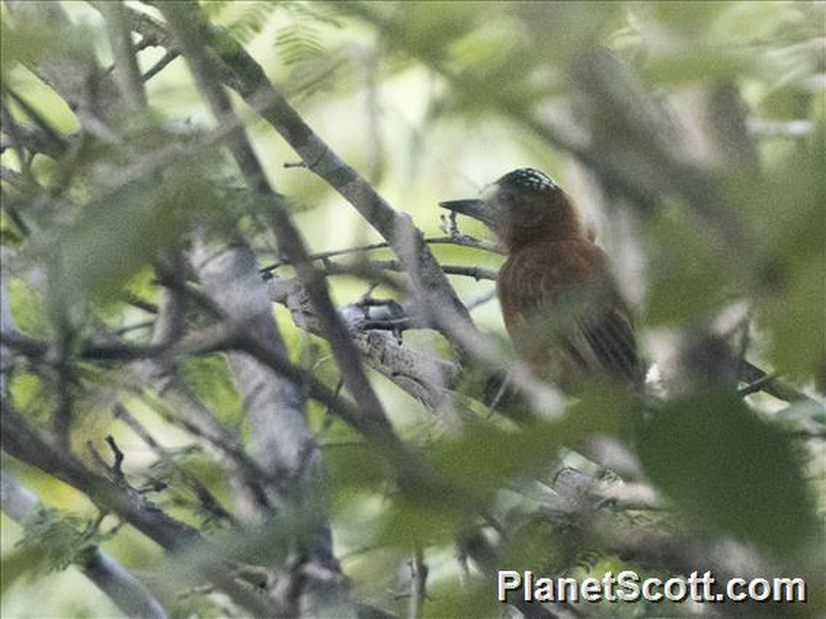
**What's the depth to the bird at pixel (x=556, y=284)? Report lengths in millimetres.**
512 millimetres

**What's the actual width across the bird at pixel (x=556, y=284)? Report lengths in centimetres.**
2.9 centimetres

